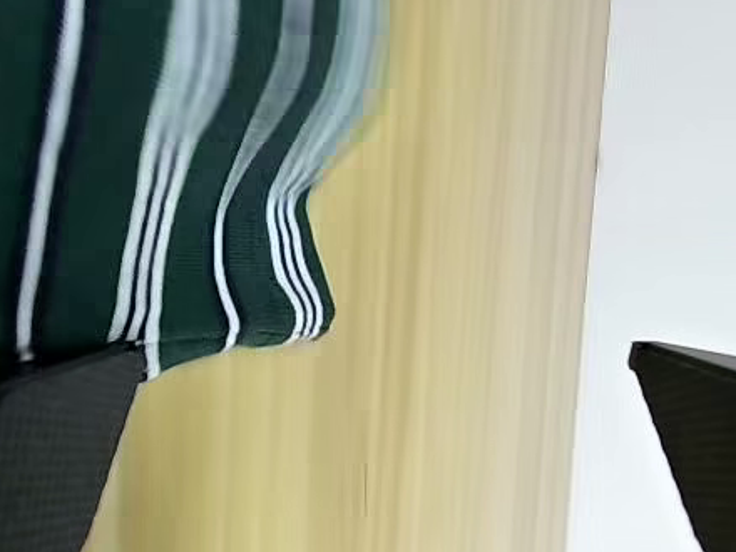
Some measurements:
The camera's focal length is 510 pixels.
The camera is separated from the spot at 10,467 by 6.1 cm.
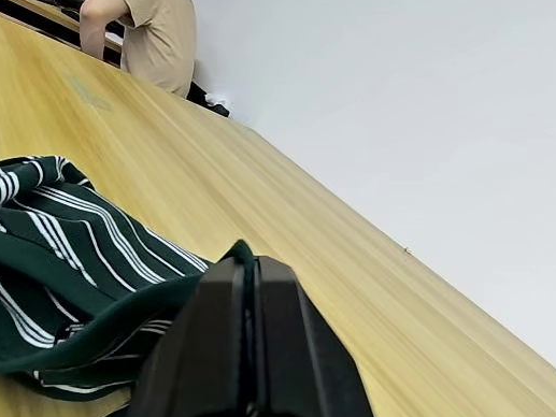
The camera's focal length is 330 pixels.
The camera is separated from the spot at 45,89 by 46.4 cm.
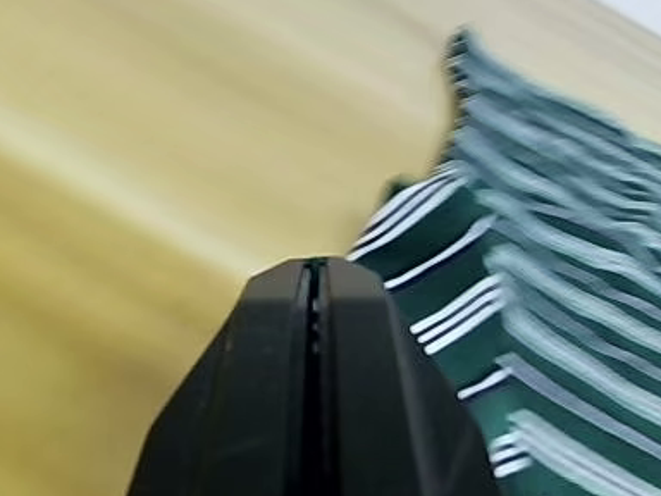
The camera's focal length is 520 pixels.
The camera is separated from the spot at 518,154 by 26.8 cm.
